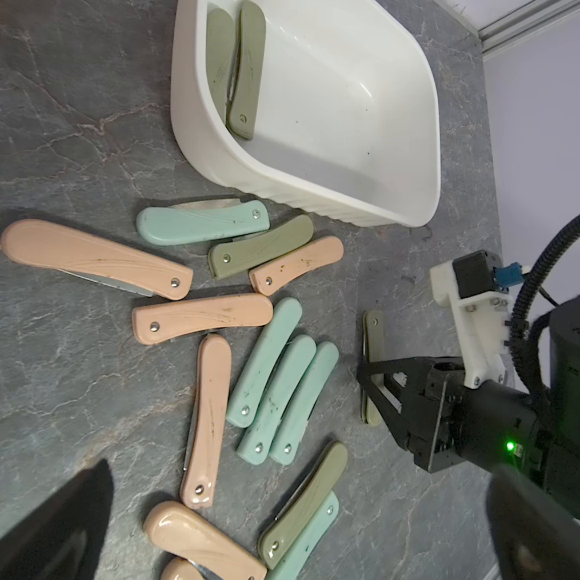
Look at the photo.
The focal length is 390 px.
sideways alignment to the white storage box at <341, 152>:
52 millimeters to the right
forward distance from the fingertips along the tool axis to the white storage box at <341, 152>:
312 millimeters
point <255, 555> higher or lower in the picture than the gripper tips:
lower
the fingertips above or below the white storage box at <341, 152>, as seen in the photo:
below
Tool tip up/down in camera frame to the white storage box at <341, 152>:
up
